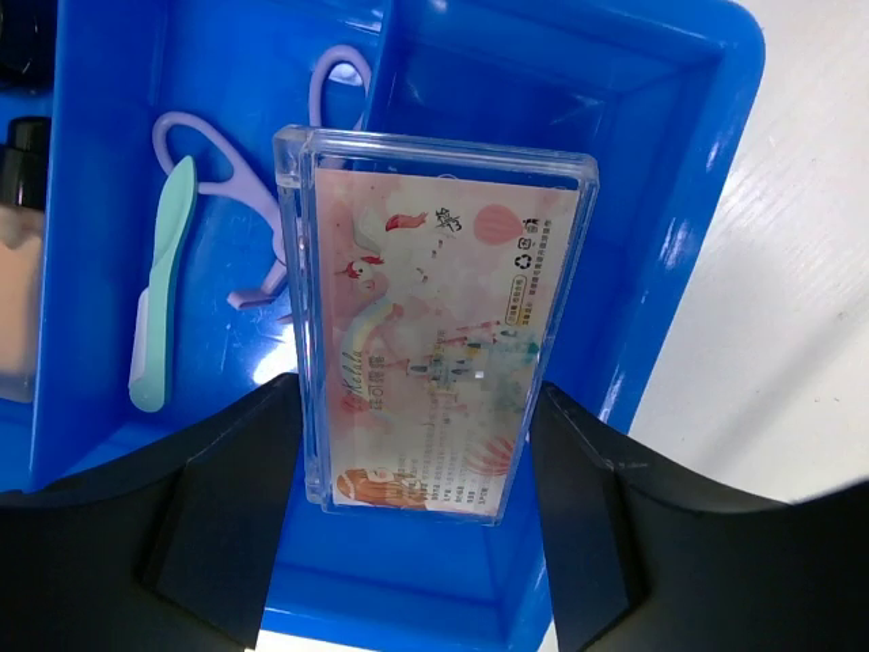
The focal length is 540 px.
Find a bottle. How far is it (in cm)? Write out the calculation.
Location: (25, 150)
Edges: (11, 399), (26, 117)
Span in the image = √((26 - 11)² + (399 - 117)²) = 282 px
Actual span ≈ 9.9 cm
Distance from the camera = focal length × actual span / span in the image = 540 × 9.9 / 282 = 19.0 cm
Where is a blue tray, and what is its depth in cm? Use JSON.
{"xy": [644, 84], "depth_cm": 16.4}
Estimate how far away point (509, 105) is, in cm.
19.9
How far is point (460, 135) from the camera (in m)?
0.200
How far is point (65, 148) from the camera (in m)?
0.154
